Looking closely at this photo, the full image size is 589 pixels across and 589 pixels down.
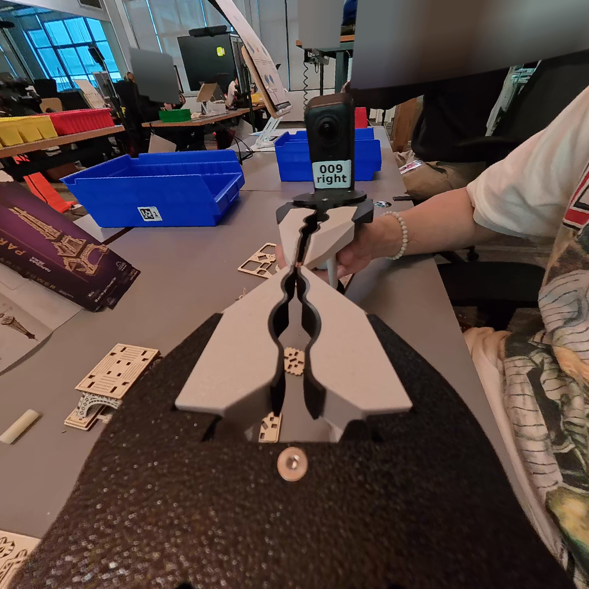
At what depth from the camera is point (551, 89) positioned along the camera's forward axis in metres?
0.786

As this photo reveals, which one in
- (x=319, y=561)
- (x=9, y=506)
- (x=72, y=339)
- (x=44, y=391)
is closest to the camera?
(x=319, y=561)

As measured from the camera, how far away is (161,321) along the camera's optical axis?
306 millimetres

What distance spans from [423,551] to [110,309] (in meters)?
0.393

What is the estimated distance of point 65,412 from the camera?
8.82 inches

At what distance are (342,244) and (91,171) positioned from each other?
624mm

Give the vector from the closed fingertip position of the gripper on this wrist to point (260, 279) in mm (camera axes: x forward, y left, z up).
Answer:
(211, 49, 8)

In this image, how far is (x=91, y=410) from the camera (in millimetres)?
218

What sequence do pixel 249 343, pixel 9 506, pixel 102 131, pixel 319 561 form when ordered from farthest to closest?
pixel 102 131, pixel 9 506, pixel 249 343, pixel 319 561

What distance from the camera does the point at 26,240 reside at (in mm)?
286

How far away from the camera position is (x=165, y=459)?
52mm

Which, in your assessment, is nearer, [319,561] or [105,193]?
[319,561]

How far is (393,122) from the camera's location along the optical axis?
9.822 feet

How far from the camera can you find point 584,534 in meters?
0.154

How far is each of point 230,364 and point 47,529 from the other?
21.5 cm

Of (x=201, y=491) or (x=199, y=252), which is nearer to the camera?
(x=201, y=491)

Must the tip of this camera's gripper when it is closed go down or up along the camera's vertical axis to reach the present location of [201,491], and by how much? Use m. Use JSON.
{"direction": "down", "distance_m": 0.051}

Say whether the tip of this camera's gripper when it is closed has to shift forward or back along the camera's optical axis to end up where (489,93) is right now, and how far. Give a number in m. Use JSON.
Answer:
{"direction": "forward", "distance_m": 0.648}

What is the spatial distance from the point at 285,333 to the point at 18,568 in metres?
0.237

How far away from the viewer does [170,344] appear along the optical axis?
0.912 ft

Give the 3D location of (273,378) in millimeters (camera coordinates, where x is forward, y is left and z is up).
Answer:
(72, 6, -24)

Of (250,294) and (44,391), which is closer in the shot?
(250,294)

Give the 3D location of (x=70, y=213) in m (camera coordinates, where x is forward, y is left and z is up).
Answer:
(2.487, 2.252, 0.813)

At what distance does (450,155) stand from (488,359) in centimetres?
90.4

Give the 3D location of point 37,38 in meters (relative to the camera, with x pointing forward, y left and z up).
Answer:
(4.968, 5.158, 5.152)

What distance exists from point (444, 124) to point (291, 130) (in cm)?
81.2

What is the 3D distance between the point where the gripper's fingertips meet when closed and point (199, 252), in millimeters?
333
